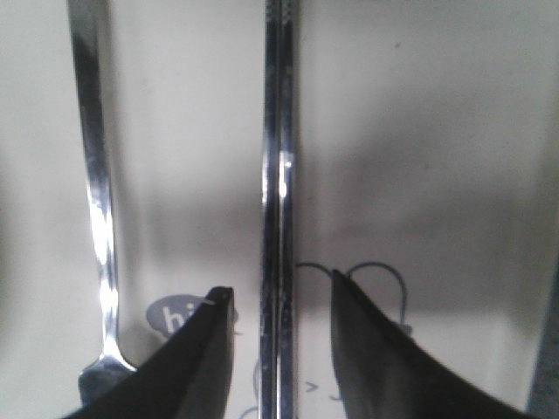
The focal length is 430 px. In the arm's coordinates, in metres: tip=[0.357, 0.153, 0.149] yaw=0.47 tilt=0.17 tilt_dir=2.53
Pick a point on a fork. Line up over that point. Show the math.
Fork: pixel (111, 368)
Going straight down, the gripper lands at: (293, 279)
Offset right in the picture ≈ -0.059 m
Offset up in the picture ≈ -0.025 m
Picture right, in the arm's axes = (cos(yaw), sin(yaw)) = (cos(0.47), sin(0.47)) = (0.892, 0.453)
Picture up, in the arm's axes = (-sin(yaw), cos(yaw)) = (-0.453, 0.892)
Move = offset right · picture right + offset up · picture up = -0.059 · (0.892, 0.453) + (-0.025) · (-0.453, 0.892) = (-0.041, -0.049) m
Target = tip + move = (0.357, 0.153) + (-0.041, -0.049) = (0.316, 0.104) m
Length of the move = √((-0.041)² + (-0.049)²) = 0.064 m
Lined up before the move (within 0.02 m)? 0.064 ≥ 0.02, so no
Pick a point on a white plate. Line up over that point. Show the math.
White plate: pixel (428, 163)
Going straight down, the gripper lands at: (293, 279)
Offset right in the picture ≈ 0.042 m
Offset up in the picture ≈ 0.038 m
Picture right, in the arm's axes = (cos(yaw), sin(yaw)) = (cos(0.47), sin(0.47)) = (0.892, 0.453)
Picture up, in the arm's axes = (-sin(yaw), cos(yaw)) = (-0.453, 0.892)
Move = offset right · picture right + offset up · picture up = 0.042 · (0.892, 0.453) + 0.038 · (-0.453, 0.892) = (0.020, 0.053) m
Target = tip + move = (0.357, 0.153) + (0.020, 0.053) = (0.377, 0.206) m
Length of the move = √(0.020² + 0.053²) = 0.057 m
Lined up before the move (within 0.02 m)? 0.057 ≥ 0.02, so no
